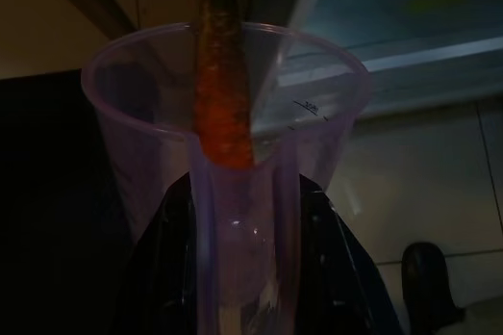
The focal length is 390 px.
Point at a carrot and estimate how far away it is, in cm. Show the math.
Position in the image: (221, 104)
Endpoints: (196, 63), (245, 60)
Size in the image = sqrt((245 - 196)^2 + (63 - 60)^2) = 49 px
Actual size: about 1.6 cm
Depth = focal length * actual size / size in the image = 390 * 1.6 / 49 = 12.7 cm
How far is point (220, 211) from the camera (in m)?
0.089
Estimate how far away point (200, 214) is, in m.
0.085
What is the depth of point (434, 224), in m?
0.613
